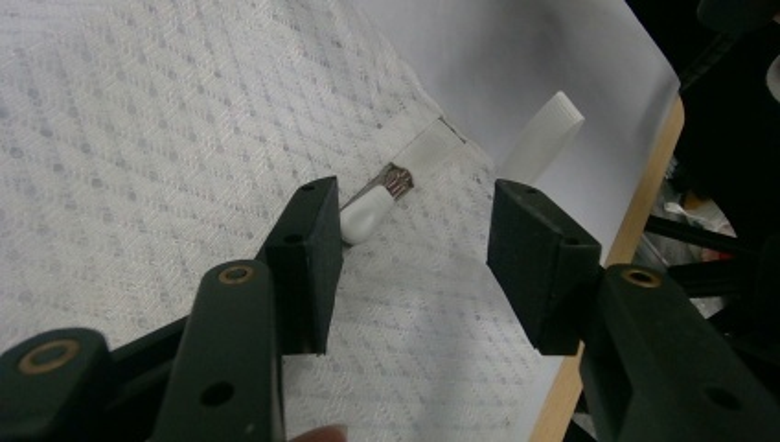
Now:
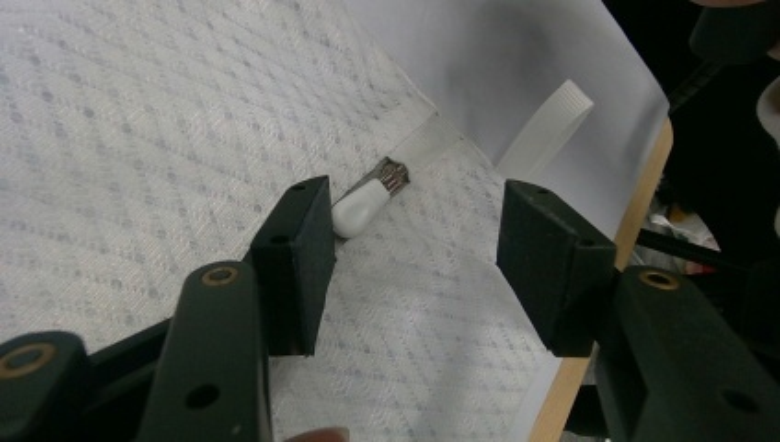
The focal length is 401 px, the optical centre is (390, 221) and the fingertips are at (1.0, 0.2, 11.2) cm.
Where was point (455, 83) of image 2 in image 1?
[464, 83]
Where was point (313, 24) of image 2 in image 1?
[325, 25]
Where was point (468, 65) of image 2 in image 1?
[476, 63]
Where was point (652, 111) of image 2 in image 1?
[664, 89]
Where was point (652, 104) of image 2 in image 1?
[664, 82]
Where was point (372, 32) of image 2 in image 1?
[382, 31]
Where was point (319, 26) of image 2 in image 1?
[330, 27]
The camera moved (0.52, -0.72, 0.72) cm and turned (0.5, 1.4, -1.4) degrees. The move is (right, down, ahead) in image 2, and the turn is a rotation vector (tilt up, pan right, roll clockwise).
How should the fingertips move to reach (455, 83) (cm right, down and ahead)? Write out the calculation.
Same point in image 1: (464, 83)
Lens distortion: too large to triangulate
Estimated depth ≈ 16.1 cm
Right of the camera = (x - centre x) · depth / focal length = (455 - 390) · 16.1 / 401 = 2.6 cm
Down from the camera = (y - centre y) · depth / focal length = (83 - 221) · 16.1 / 401 = -5.5 cm
Offset = (right, down, depth) - fingertips = (2.6, -5.5, 16.1) - (1.0, 0.2, 11.2) = (1.6, -5.7, 4.9) cm
Would the fingertips close on that exact spot? no
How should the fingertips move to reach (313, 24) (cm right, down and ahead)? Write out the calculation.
Same point in image 1: (325, 25)
Lens distortion: small
Without the rotation = (325, 25) rotated by (-0.5, -1.4, 1.4) degrees = (320, 27)
Disparity in x = 320 - 313 = 7 px, too small to triangulate
Estimated depth ≈ 13.7 cm
Right of the camera = (x - centre x) · depth / focal length = (313 - 390) · 13.7 / 401 = -2.6 cm
Down from the camera = (y - centre y) · depth / focal length = (24 - 221) · 13.7 / 401 = -6.7 cm
Offset = (right, down, depth) - fingertips = (-2.6, -6.7, 13.7) - (1.0, 0.2, 11.2) = (-3.6, -6.9, 2.5) cm
Would the fingertips close on that exact spot? no
